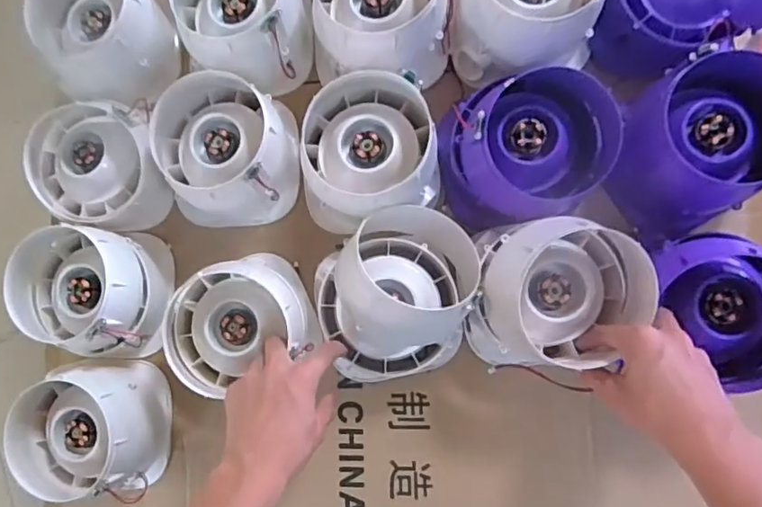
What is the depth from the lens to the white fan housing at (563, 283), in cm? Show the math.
Edge pixels: (471, 310), (658, 310)
Physical span across the view ≈ 16.2 cm
Span in the image = 658 - 471 = 187 px
Focal length ≈ 550 px
Distance = focal length * physical span / span in the image = 550 * 16.2 / 187 = 47.6 cm
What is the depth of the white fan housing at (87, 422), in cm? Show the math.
Edge pixels: (2, 434), (172, 433)
Physical span across the view ≈ 17.3 cm
Span in the image = sqrt((172 - 2)^2 + (434 - 433)^2) = 170 px
Distance = focal length * physical span / span in the image = 550 * 17.3 / 170 = 56.0 cm
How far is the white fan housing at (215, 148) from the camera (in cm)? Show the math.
Edge pixels: (224, 71), (224, 227)
Physical span across the view ≈ 15.8 cm
Span in the image = 227 - 71 = 156 px
Distance = focal length * physical span / span in the image = 550 * 15.8 / 156 = 55.7 cm
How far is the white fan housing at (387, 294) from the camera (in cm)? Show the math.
Edge pixels: (397, 206), (397, 378)
Physical span across the view ≈ 15.9 cm
Span in the image = 378 - 206 = 172 px
Distance = focal length * physical span / span in the image = 550 * 15.9 / 172 = 50.8 cm
